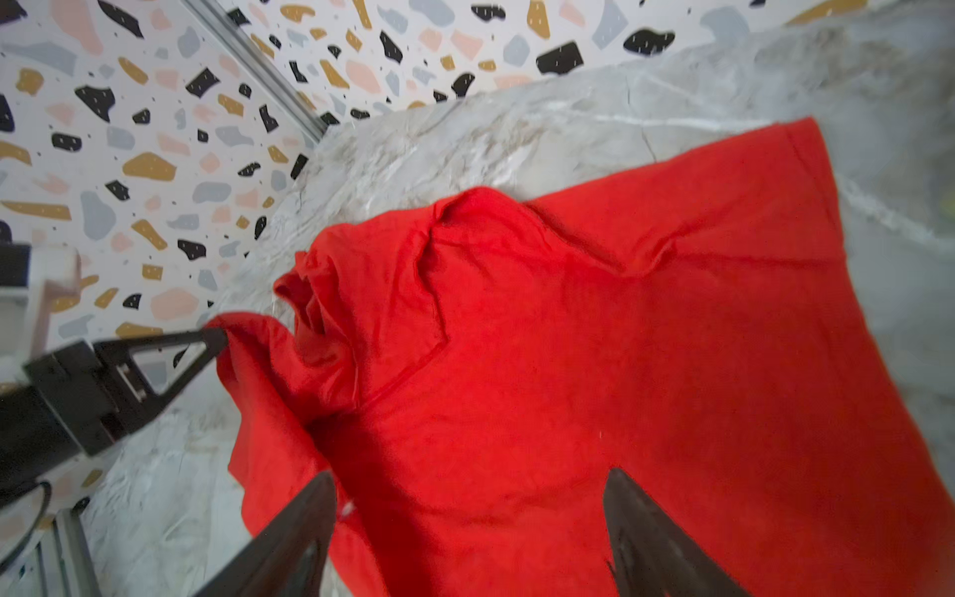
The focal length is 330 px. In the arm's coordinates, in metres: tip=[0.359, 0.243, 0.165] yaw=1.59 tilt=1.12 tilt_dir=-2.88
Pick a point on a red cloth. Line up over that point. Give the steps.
Red cloth: pixel (628, 322)
Going straight down, the gripper lands at: (576, 510)
Error right in the image ≈ 0.057 m
Error up in the image ≈ 0.104 m
Image right, in the arm's axes = (cos(yaw), sin(yaw)) = (cos(1.59), sin(1.59)) = (-0.019, 1.000)
Image up, in the arm's axes = (-sin(yaw), cos(yaw)) = (-1.000, -0.019)
Move = error right × image right + error up × image up = 0.057 × (-0.019, 1.000) + 0.104 × (-1.000, -0.019) = (-0.105, 0.055) m
Target = tip + move = (0.359, 0.243) + (-0.105, 0.055) = (0.254, 0.298) m
Length of the move = √((-0.105)² + 0.055²) = 0.119 m
Lined up before the move (within 0.02 m)? 0.119 ≥ 0.02, so no
